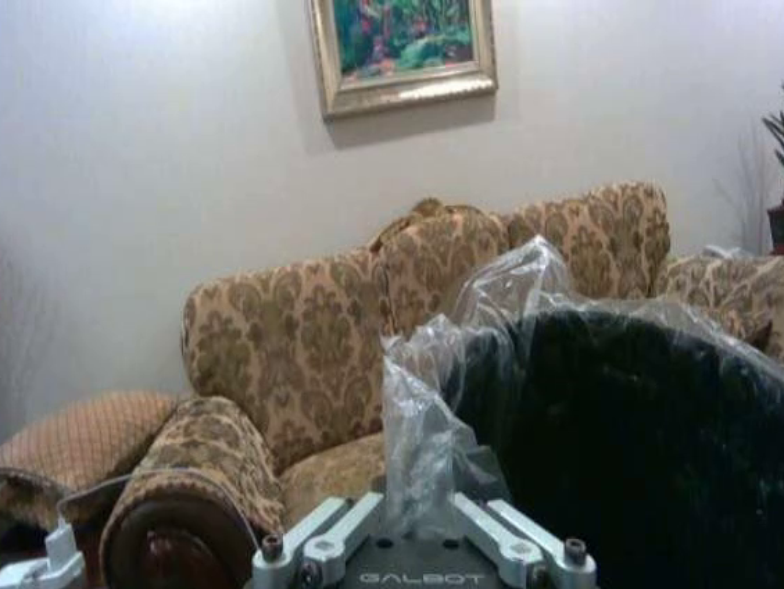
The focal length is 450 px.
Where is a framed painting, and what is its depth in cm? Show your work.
Position in the image: (389, 54)
Edges: (316, 60), (493, 44)
Apparent size = √((493 − 316)² + (60 − 44)²) = 178 px
Actual size ≈ 79.1 cm
Distance from the camera = focal length × actual size / apparent size = 450 × 79.1 / 178 = 200.0 cm
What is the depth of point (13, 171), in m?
1.630
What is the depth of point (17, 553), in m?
1.212
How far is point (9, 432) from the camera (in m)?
1.676
